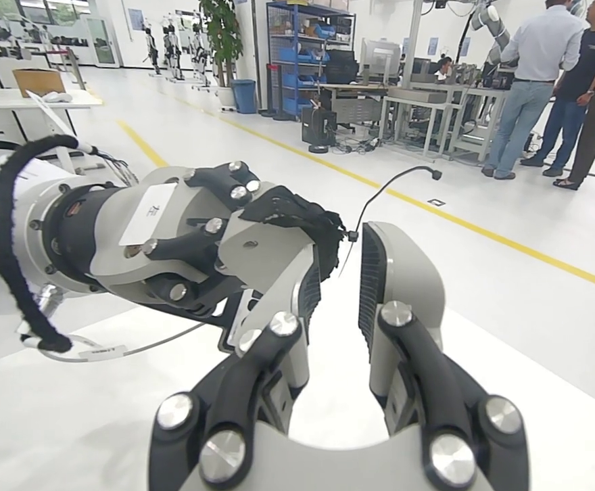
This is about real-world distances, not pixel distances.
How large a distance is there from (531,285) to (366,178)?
1816 millimetres

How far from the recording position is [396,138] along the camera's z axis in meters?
4.104

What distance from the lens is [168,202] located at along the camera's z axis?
0.169 m

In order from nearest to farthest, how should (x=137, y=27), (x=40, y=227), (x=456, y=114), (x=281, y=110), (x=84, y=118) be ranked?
(x=40, y=227) → (x=456, y=114) → (x=84, y=118) → (x=281, y=110) → (x=137, y=27)

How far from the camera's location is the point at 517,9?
14.047 ft

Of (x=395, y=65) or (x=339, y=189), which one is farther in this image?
(x=395, y=65)

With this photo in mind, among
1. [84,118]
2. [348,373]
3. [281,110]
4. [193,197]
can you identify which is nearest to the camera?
[193,197]

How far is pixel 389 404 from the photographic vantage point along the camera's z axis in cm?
8.4

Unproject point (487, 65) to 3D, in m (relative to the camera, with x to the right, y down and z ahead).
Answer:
(2.393, -2.255, 3.435)

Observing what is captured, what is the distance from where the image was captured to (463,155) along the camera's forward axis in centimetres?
367.9

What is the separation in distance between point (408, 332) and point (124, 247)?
0.145 metres

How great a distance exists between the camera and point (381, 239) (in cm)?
10.9

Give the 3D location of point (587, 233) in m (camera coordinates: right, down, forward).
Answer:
(2.247, -0.091, 2.020)

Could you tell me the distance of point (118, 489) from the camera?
28.4 cm

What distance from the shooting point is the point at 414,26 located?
3.628 metres

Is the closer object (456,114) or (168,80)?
(456,114)

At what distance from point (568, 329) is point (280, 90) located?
4771 millimetres

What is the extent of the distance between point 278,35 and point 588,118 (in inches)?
156.46

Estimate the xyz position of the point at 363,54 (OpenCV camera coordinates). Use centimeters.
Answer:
(89.5, -251.4, 385.3)

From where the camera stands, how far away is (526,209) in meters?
2.399

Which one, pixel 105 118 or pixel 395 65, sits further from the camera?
pixel 105 118

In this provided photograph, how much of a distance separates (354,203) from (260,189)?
2390 millimetres

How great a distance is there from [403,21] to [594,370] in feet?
18.562
